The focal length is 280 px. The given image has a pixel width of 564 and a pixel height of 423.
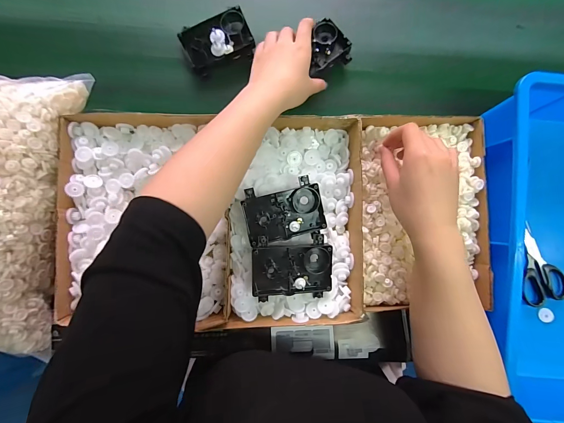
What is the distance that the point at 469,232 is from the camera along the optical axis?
37.0 centimetres

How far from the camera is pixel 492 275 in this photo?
0.355 metres

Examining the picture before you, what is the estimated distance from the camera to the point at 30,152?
0.318 metres

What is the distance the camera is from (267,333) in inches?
15.24

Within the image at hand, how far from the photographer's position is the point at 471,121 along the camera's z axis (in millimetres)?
367

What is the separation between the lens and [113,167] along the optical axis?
364mm

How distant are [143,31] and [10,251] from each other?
0.342 m

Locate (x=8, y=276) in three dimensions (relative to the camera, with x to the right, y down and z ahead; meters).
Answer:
(-0.302, 0.071, 0.306)

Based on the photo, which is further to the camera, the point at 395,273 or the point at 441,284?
the point at 395,273

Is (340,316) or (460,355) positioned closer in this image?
(460,355)

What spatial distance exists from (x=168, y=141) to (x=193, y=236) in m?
0.177

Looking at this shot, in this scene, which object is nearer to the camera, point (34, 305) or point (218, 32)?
point (34, 305)

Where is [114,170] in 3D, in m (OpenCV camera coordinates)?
(-0.221, -0.054, 0.366)

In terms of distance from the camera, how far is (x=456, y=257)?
29.2 centimetres

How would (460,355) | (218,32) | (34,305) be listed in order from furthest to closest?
(218,32) → (34,305) → (460,355)

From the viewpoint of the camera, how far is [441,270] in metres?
0.293

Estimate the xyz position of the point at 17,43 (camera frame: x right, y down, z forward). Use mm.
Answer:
(-359, -229, 377)

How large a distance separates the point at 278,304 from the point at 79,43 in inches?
17.97

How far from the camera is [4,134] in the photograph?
304 mm

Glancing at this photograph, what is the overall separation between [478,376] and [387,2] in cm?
52.4

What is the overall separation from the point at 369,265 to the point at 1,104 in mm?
469

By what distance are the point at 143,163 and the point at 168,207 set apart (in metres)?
0.170

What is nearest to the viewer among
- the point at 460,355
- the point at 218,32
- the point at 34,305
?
the point at 460,355
